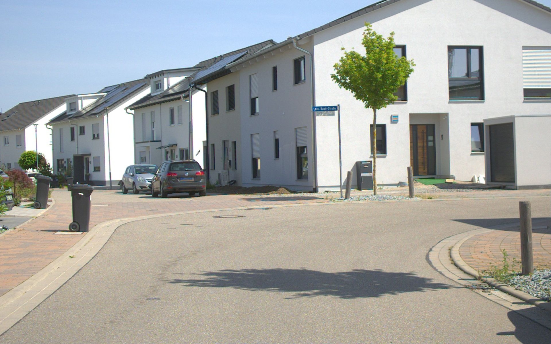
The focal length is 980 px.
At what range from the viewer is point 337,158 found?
37.8m

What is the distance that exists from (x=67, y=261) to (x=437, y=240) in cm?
711

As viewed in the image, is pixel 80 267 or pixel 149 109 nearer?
pixel 80 267

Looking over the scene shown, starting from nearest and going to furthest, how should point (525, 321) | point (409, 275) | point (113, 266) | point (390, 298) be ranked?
1. point (525, 321)
2. point (390, 298)
3. point (409, 275)
4. point (113, 266)

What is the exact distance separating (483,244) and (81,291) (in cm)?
796

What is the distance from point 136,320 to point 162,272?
3965 millimetres

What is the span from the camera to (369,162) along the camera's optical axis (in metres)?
37.9

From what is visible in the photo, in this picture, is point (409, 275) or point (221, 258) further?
point (221, 258)

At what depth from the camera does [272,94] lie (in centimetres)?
4463

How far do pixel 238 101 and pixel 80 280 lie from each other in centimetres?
3964

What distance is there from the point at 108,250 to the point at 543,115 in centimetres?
2779

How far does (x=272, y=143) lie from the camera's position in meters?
44.9

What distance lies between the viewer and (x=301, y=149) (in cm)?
4059

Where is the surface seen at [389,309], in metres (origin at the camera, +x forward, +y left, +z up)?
(10.12, -1.19, -1.44)

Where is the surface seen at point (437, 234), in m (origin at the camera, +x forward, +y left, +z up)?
(19.60, -3.27, -1.30)

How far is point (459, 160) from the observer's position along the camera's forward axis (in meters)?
39.2

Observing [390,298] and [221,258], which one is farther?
[221,258]

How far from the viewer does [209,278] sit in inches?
498

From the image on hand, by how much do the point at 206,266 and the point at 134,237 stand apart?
202 inches

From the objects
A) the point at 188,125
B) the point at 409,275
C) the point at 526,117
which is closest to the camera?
the point at 409,275

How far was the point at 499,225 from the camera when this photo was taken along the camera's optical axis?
842 inches

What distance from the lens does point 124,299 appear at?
10.8 metres

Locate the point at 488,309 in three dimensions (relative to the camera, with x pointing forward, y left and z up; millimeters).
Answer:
(10247, -2236, -1457)
